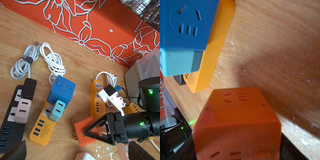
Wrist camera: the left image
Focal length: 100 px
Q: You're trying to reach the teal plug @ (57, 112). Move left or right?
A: left
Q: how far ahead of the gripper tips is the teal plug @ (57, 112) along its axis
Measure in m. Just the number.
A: 0.140
